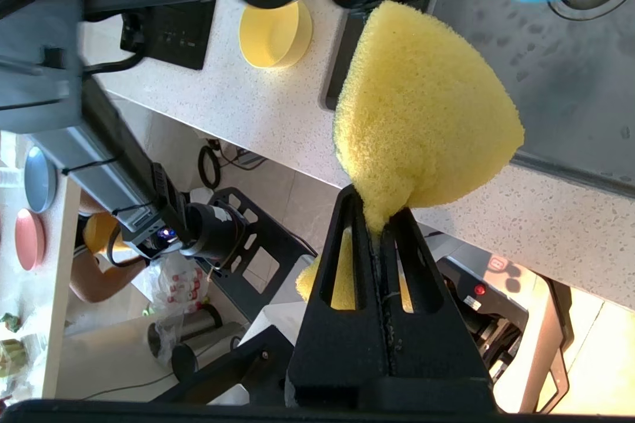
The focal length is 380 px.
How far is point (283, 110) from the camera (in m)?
0.59
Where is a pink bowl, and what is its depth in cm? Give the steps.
Position in the image: (30, 231)
Edges: (26, 209), (33, 268)
Size in pixels = sqrt((33 - 26)^2 + (268 - 209)^2) = 59 px
True size ≈ 20.1 cm
Distance = focal length * true size / size in pixels = 380 * 20.1 / 59 = 129.5 cm
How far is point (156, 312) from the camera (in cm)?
208.8
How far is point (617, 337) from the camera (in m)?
1.04
